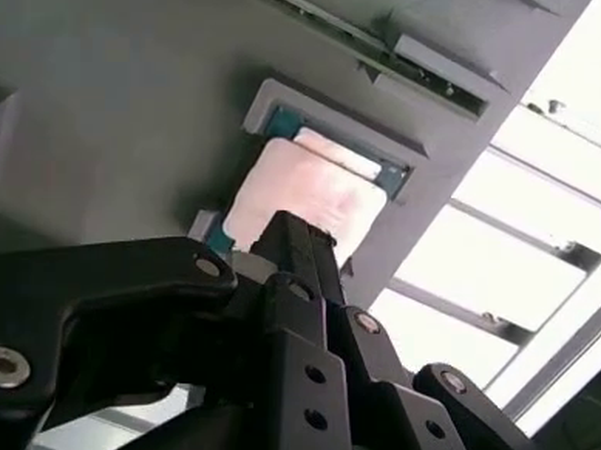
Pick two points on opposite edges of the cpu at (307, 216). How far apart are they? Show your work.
Physical span ≈ 4.3 cm
Edge pixels: (243, 183), (359, 244)
Apparent span = √((359 − 243)² + (244 − 183)²) = 131 px
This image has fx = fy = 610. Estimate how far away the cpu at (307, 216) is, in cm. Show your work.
Distance from the camera = focal length × physical span ÷ apparent span = 610 × 4.3 ÷ 131 = 20.0 cm
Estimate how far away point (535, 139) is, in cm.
20.2
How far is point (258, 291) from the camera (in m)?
0.130
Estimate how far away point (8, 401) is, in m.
0.067
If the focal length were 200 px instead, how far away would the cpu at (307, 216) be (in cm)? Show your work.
Distance from the camera = focal length × physical span ÷ apparent span = 200 × 4.3 ÷ 131 = 6.6 cm
